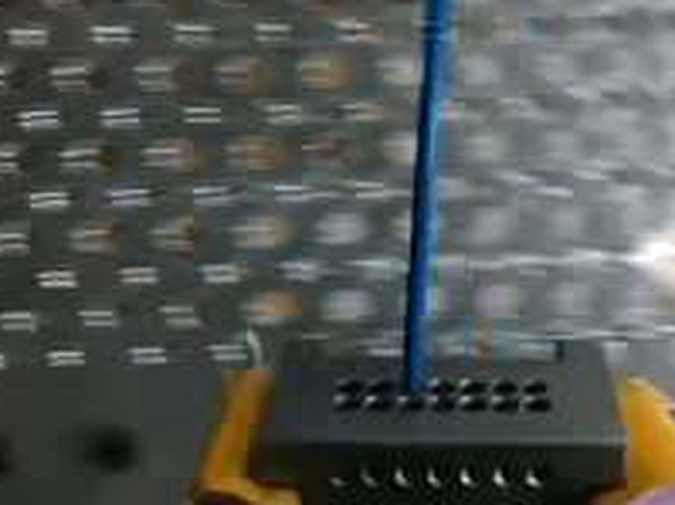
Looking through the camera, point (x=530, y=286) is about 26 centimetres away.
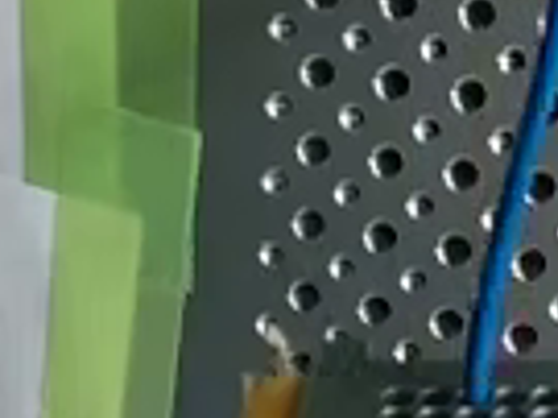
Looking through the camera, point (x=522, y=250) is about 31 centimetres away.
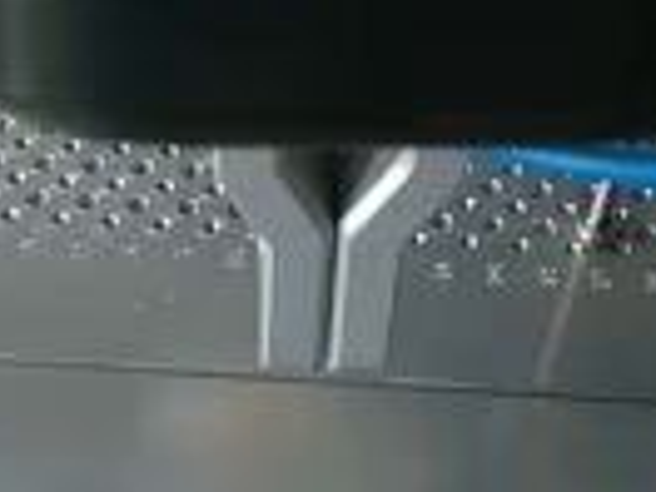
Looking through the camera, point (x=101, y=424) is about 52 centimetres away.
